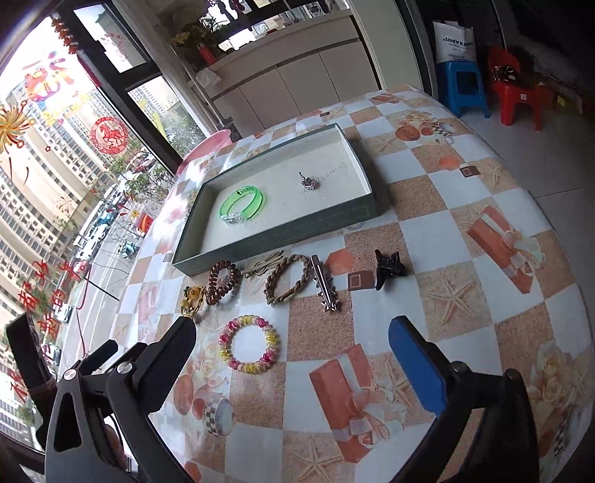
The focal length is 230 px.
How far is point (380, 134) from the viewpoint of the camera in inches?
13.18

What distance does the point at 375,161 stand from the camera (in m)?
0.301

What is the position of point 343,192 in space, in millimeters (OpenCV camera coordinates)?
(68, -80, 288)

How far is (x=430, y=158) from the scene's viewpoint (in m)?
0.256

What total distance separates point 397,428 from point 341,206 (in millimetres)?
216

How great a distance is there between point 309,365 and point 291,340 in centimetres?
3.2

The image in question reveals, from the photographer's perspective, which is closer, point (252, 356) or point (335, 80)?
point (252, 356)

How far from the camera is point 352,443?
0.428 feet

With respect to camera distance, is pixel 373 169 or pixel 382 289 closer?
pixel 382 289

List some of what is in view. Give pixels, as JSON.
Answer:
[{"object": "pink-yellow coil band", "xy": [248, 344]}]

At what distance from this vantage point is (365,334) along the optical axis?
0.182 metres

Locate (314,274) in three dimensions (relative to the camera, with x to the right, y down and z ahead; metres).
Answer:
(0.024, 0.021, 0.242)

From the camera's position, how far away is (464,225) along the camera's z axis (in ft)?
0.616

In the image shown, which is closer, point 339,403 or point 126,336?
point 339,403

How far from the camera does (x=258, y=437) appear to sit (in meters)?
0.160

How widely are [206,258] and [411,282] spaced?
9.84 inches

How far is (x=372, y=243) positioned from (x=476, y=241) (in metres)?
0.116

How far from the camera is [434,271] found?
0.598ft
